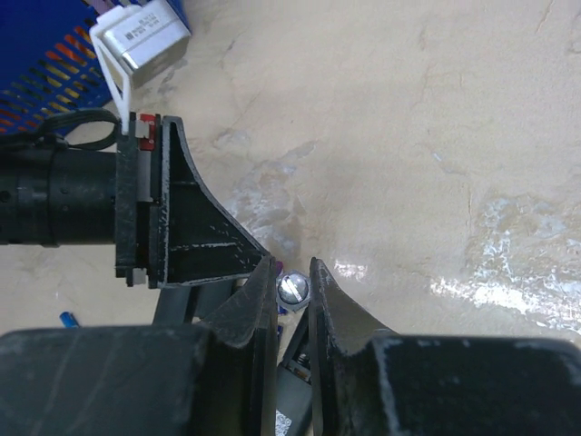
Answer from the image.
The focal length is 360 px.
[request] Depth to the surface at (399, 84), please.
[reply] around 0.303 meters
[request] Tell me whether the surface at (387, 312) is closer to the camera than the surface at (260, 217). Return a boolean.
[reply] true
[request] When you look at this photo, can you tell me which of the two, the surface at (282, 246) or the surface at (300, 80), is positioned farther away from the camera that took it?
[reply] the surface at (300, 80)
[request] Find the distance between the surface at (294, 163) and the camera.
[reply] around 0.324 meters
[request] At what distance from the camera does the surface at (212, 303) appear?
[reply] around 0.307 meters
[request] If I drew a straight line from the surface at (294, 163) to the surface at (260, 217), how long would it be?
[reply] around 0.058 meters
